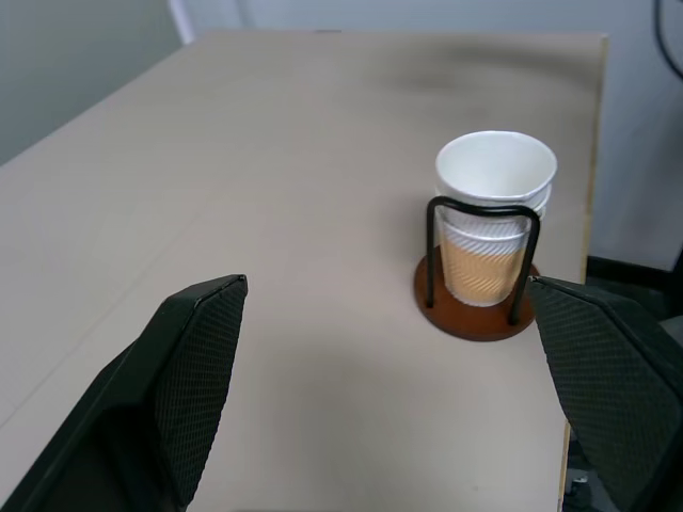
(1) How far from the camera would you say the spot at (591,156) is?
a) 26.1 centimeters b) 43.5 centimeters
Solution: b
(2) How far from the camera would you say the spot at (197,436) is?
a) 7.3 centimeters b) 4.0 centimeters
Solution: a
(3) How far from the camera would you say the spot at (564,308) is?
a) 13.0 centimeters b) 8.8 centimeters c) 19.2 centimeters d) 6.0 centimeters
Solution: b
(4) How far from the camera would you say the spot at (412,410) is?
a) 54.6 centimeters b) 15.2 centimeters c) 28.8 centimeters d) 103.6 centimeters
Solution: c
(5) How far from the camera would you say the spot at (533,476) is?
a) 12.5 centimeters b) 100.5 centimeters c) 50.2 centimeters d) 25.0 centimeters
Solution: d
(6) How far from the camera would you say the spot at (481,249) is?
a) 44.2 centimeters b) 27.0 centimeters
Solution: b
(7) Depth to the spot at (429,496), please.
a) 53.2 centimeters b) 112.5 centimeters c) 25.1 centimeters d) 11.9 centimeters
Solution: c
